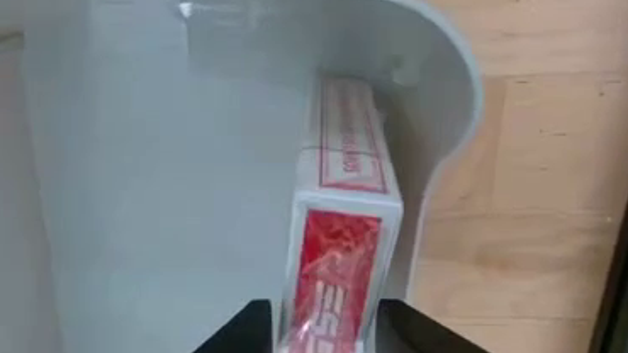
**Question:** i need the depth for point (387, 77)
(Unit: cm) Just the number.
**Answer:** 17.8

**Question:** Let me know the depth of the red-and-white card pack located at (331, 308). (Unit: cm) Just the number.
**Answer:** 10.0

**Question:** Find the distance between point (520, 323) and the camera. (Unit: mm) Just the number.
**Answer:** 217

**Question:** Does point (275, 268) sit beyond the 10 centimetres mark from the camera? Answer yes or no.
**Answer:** Yes.

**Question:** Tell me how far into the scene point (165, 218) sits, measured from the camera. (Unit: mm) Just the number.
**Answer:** 198

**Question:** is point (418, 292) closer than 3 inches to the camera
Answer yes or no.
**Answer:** No.

